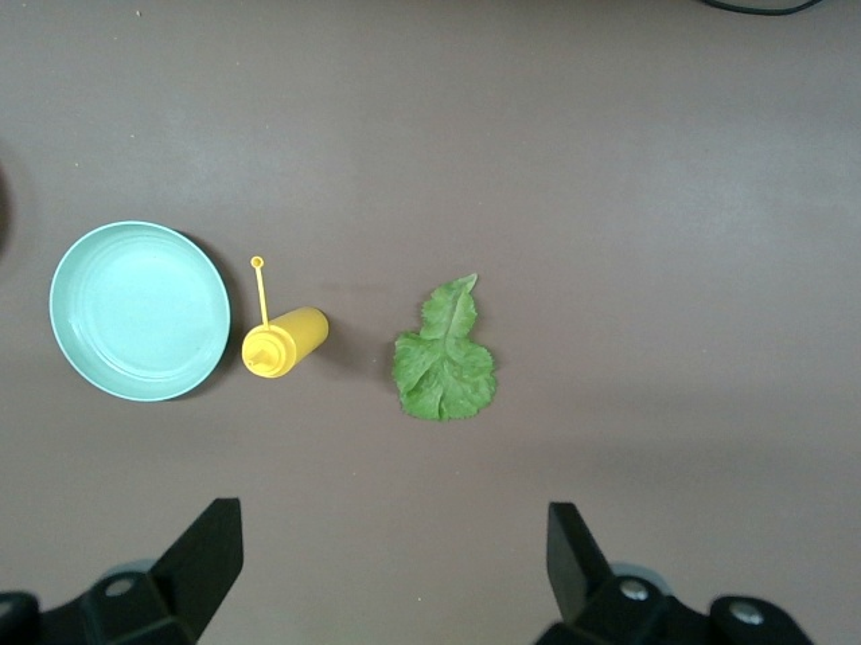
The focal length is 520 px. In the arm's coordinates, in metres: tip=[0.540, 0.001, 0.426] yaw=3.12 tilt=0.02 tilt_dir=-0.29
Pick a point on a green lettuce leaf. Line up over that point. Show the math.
Green lettuce leaf: pixel (444, 355)
Going straight down, the gripper lands at: (428, 337)
Error right in the picture ≈ 0.017 m
Error up in the picture ≈ -0.021 m
Picture right, in the arm's axes = (cos(yaw), sin(yaw)) = (cos(3.12), sin(3.12)) = (-1.000, 0.022)
Picture up, in the arm's axes = (-sin(yaw), cos(yaw)) = (-0.022, -1.000)
Move = error right × picture right + error up × picture up = 0.017 × (-1.000, 0.022) + (-0.021) × (-0.022, -1.000) = (-0.017, 0.021) m
Goal = tip + move = (0.540, 0.001) + (-0.017, 0.021) = (0.523, 0.022) m
Length of the move = √((-0.017)² + 0.021²) = 0.027 m
Already lined up (within 0.02 m)? 0.027 ≥ 0.02, so no
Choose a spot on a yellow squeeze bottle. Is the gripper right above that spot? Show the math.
Yellow squeeze bottle: pixel (285, 340)
Going straight down, the gripper lands at: (428, 337)
Error right in the picture ≈ -0.119 m
Error up in the picture ≈ 0.015 m
Picture right, in the arm's axes = (cos(yaw), sin(yaw)) = (cos(3.12), sin(3.12)) = (-1.000, 0.022)
Picture up, in the arm's axes = (-sin(yaw), cos(yaw)) = (-0.022, -1.000)
Move = error right × picture right + error up × picture up = -0.119 × (-1.000, 0.022) + 0.015 × (-0.022, -1.000) = (0.119, -0.018) m
Goal = tip + move = (0.540, 0.001) + (0.119, -0.018) = (0.659, -0.017) m
Length of the move = √(0.119² + (-0.018)²) = 0.120 m
Lined up (within 0.02 m)? 0.120 ≥ 0.02, so no
